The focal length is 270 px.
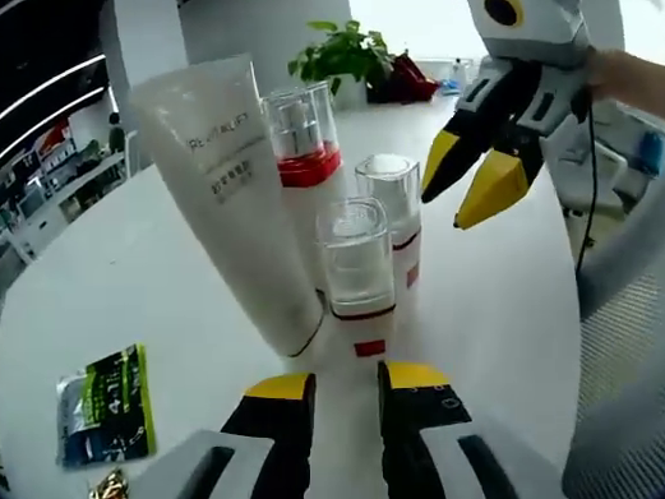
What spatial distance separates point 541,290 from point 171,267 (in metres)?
0.406

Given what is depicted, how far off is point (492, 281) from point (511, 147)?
13.3 cm

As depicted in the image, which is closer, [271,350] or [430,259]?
[271,350]

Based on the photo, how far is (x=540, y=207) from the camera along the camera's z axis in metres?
0.270

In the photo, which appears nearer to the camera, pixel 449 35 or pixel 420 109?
pixel 420 109

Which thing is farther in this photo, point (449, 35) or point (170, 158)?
point (449, 35)

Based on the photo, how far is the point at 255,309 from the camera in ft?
0.409

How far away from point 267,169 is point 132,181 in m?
0.944

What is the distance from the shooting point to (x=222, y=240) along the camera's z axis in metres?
0.097

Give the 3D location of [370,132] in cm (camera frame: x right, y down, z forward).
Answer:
(8.8, -27.1, 58.1)

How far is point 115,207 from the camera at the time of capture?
564mm

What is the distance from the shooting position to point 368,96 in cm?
90.2

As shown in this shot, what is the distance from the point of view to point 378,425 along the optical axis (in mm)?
139

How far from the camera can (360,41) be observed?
71.3 centimetres

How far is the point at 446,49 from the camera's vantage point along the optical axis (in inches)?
64.03

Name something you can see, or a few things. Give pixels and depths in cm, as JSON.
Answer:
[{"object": "white table", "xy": [115, 291], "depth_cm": 28.1}]

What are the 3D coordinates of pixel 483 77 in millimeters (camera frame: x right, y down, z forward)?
(107, -122, 141)

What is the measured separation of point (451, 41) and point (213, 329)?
8.063 feet
